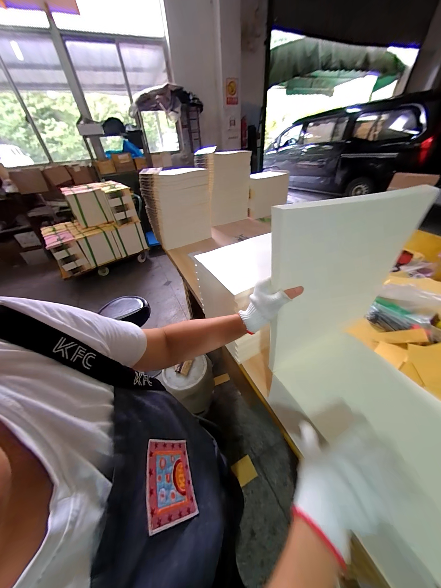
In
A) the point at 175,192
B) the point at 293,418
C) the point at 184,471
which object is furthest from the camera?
the point at 175,192

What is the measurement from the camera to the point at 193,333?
0.398m

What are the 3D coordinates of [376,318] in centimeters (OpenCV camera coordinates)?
(57.6, 8.9, 71.3)

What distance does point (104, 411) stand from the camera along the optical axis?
218mm

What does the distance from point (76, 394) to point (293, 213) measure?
0.362 meters

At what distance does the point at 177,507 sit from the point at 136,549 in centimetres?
6.2

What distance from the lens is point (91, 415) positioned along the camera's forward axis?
0.203 m

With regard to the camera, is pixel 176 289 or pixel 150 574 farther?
pixel 176 289

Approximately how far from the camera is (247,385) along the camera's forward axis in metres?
1.403

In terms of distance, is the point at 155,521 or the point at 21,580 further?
the point at 155,521

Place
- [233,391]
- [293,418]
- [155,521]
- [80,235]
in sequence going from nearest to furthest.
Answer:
[155,521] < [293,418] < [233,391] < [80,235]

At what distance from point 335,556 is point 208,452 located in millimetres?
194

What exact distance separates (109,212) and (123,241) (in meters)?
0.367

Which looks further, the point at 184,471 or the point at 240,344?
the point at 240,344

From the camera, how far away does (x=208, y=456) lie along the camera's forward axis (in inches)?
13.18

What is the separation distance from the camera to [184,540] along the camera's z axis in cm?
21.3

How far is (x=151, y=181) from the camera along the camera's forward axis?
1165 millimetres

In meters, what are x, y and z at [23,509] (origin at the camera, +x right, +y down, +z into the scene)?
(-0.139, 0.153, 0.136)

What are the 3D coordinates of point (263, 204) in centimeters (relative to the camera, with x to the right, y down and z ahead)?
(38.2, -80.0, 171.8)

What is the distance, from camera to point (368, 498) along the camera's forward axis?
10.12 inches

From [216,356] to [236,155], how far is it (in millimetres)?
1618

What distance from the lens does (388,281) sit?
2.800ft

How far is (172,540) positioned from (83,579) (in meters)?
0.093
